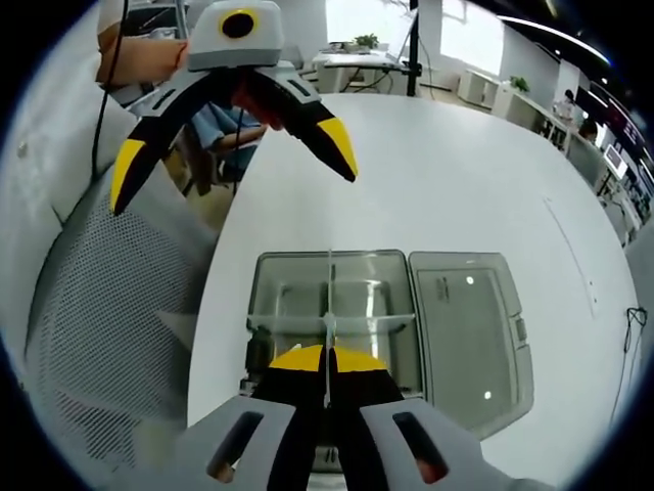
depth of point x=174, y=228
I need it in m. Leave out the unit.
0.195

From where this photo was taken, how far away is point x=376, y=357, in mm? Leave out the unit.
160

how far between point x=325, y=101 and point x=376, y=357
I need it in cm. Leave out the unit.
61.4

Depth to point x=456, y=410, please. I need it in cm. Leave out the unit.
10.5

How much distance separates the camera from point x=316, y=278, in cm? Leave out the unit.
19.4

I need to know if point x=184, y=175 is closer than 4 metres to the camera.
yes

